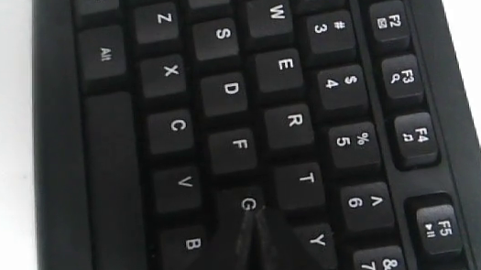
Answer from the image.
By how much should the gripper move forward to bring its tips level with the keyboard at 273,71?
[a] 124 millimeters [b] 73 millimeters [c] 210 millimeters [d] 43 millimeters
d
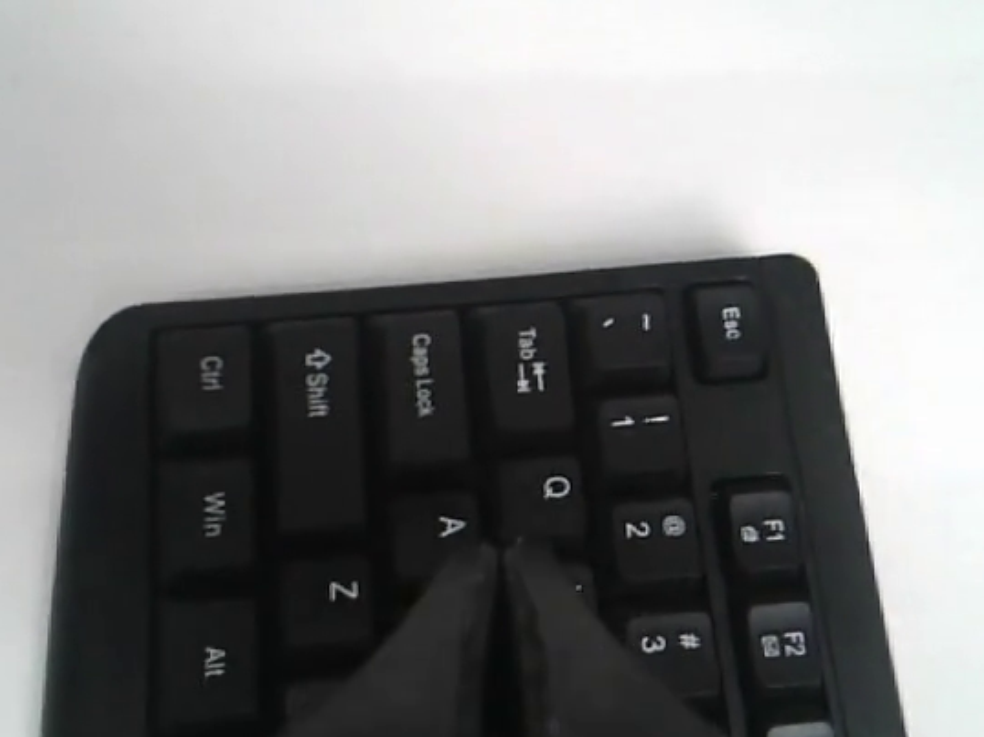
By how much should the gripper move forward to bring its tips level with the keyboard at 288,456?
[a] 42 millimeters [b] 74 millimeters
a
